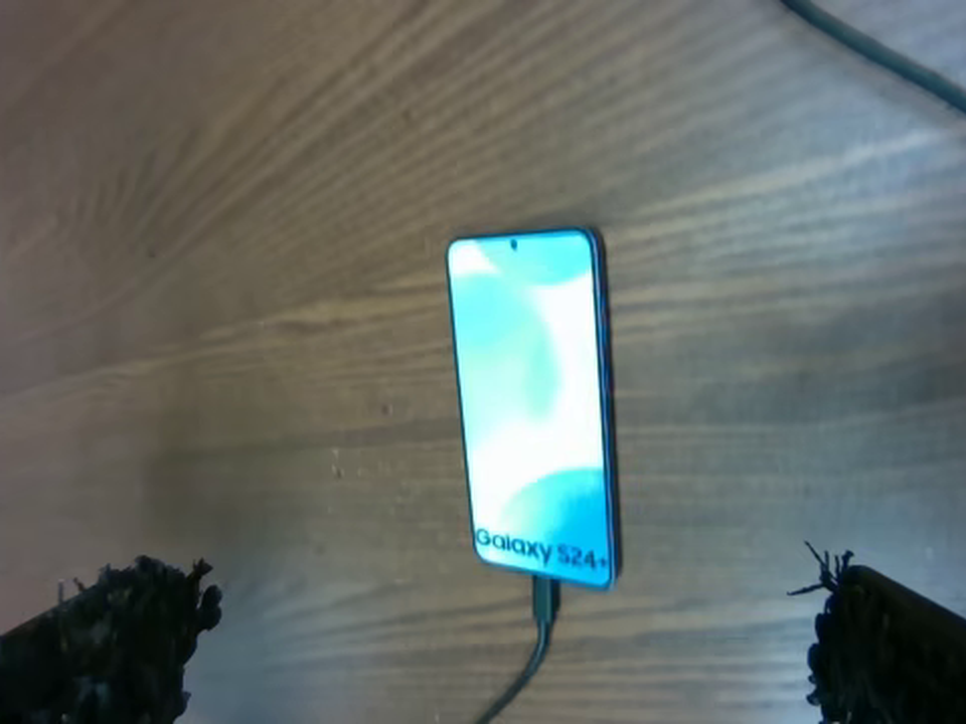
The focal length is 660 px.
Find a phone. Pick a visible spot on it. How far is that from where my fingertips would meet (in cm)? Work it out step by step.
Where the fingertips would meet: pixel (513, 598), depth ≈ 9.5 cm
Phone: pixel (528, 278), depth ≈ 27.9 cm
Ahead = object depth - fingertip depth = 27.9 - 9.5 = 18.4 cm
Right of the fingertips ≈ 0.6 cm
Down from the fingertips ≈ -6.9 cm
Distance = sqrt(ahead^2 + right^2 + down^2) = sqrt(18.4^2 + 0.6^2 + (-6.9)^2) = 19.7 cm
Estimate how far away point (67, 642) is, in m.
0.07
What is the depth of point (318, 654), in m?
0.42
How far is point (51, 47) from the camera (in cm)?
44.8
